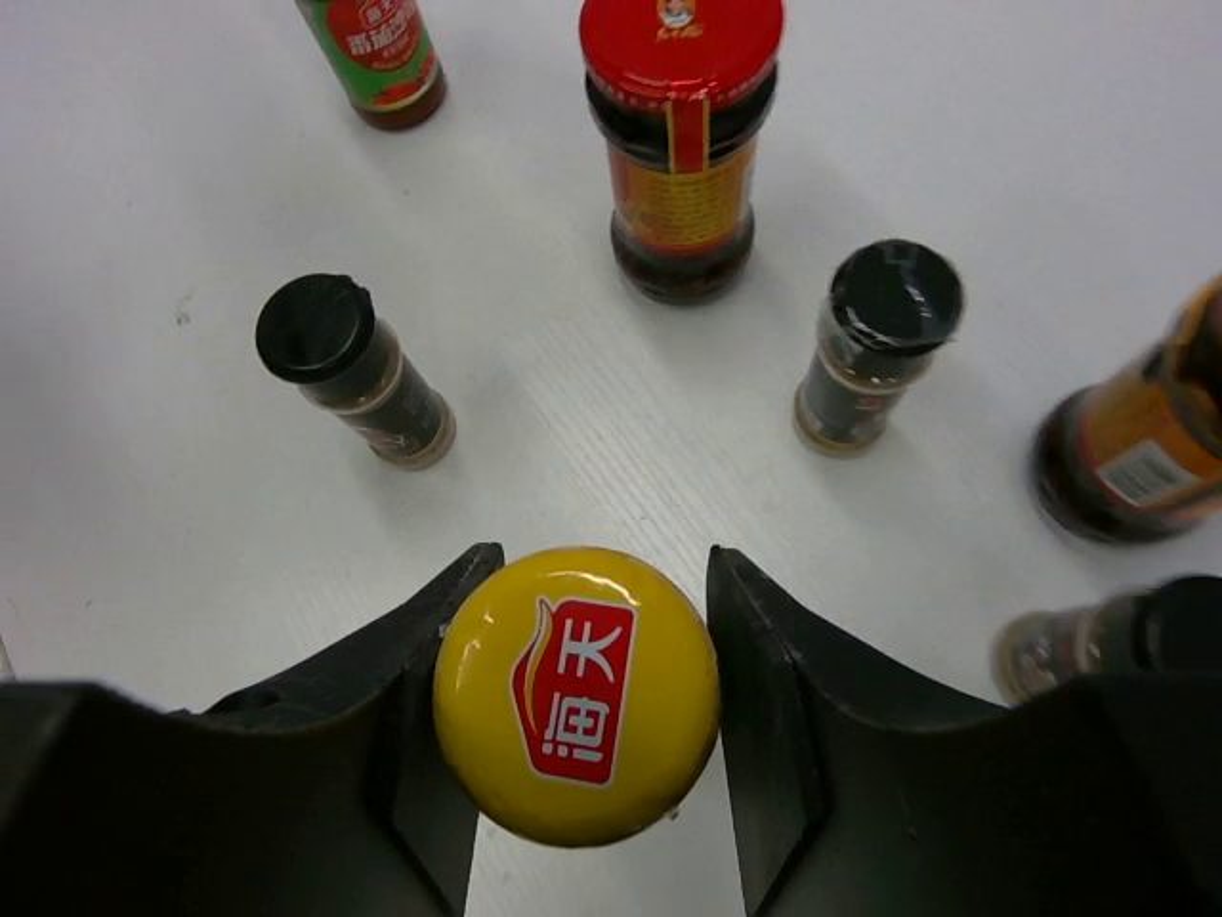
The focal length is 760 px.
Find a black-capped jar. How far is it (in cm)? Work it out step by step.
Pixel: (319, 335)
Opposite edges: (330, 410), (392, 330)
Size in the image = sqrt((392 - 330)^2 + (410 - 330)^2) = 101 px
Actual size: about 3.6 cm
Depth = focal length * actual size / size in the image = 760 * 3.6 / 101 = 27.1 cm
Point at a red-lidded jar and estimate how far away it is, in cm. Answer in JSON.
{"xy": [680, 71], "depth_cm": 23.0}
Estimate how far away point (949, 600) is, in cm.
30.1
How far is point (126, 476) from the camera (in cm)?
35.3
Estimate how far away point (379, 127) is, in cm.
39.9
